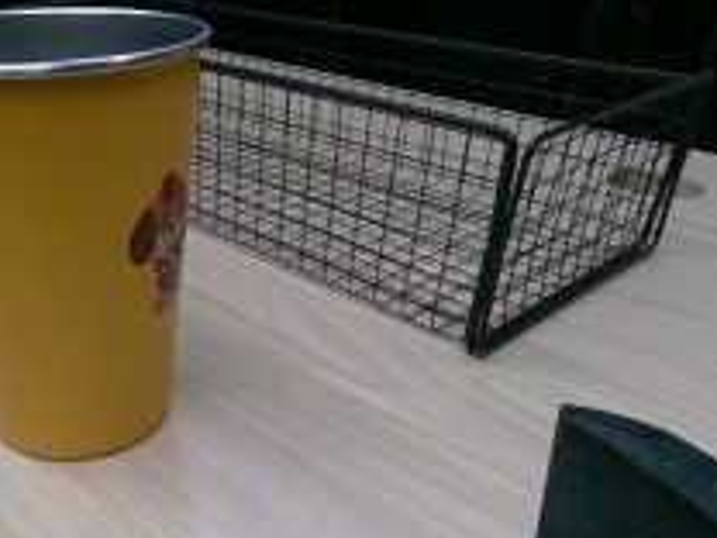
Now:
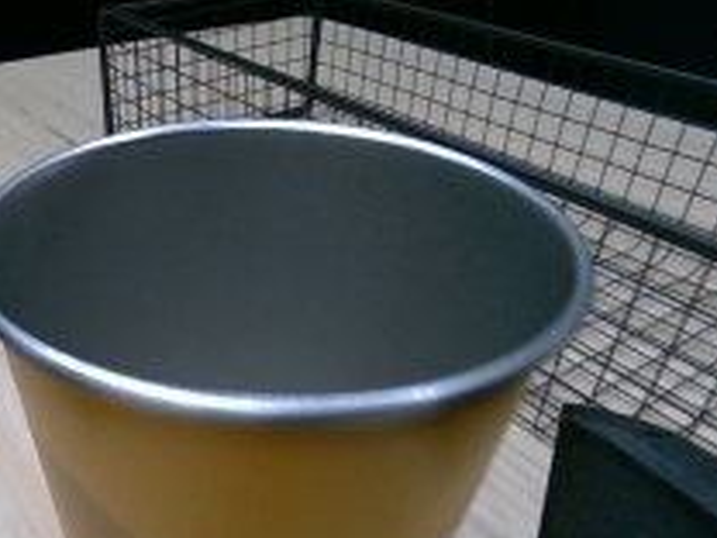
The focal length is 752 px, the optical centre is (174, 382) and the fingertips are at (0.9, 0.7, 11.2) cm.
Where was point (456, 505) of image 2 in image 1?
[167, 157]
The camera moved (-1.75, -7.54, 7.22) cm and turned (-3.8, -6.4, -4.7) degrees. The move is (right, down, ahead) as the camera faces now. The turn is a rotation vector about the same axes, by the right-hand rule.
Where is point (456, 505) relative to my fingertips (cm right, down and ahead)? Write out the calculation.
Match in image 1: (167, 157)
Lens distortion: small
With the camera's turn undone = (167, 157) rotated by (3.8, 6.4, 4.7) degrees = (273, 103)
Parallax in y = 103 - 505 = -402 px
Pixels from centre = 103 - 382 = -279 px
Depth = (focal length · move down - pixels from centre · move ahead) / parallax = (752 · (-7.54) - (-279) · 7.22) / (-402) = (-5670.08 - (-2014.38)) / (-402) = -3655.7 / (-402) = 9.1 cm
Right of the camera = (x - centre x) · depth / focal length = (456 - 174) · 9.1 / 752 = 3.4 cm
Down from the camera = (y - centre y) · depth / focal length = (505 - 382) · 9.1 / 752 = 1.5 cm
Offset = (right, down, depth) - fingertips = (3.4, 1.5, 9.1) - (0.9, 0.7, 11.2) = (2.5, 0.8, -2.1) cm
Would closing now pinch that exact spot? maybe
